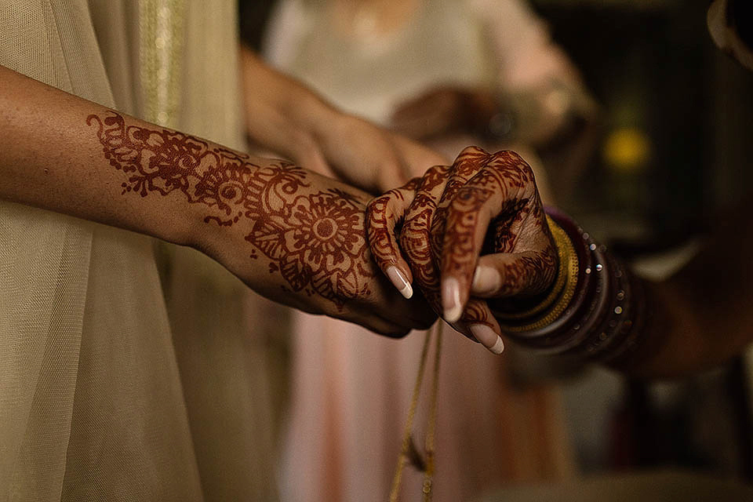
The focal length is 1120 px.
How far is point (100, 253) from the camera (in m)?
0.593
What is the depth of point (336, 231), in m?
0.560
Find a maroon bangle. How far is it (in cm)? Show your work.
Position in the image: (592, 305)
Edges: (587, 357), (600, 245)
Apparent span = √((600 - 587)² + (357 - 245)²) = 113 px
Physical span ≈ 6.2 cm
Distance = focal length × physical span / apparent span = 1120 × 6.2 / 113 = 61.5 cm
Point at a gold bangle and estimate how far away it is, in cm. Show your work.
Position in the image: (565, 291)
Edges: (538, 329), (569, 238)
Apparent span = √((569 - 538)² + (329 - 238)²) = 96 px
Physical span ≈ 5.0 cm
Distance = focal length × physical span / apparent span = 1120 × 5.0 / 96 = 58.3 cm
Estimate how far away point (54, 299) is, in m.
0.559
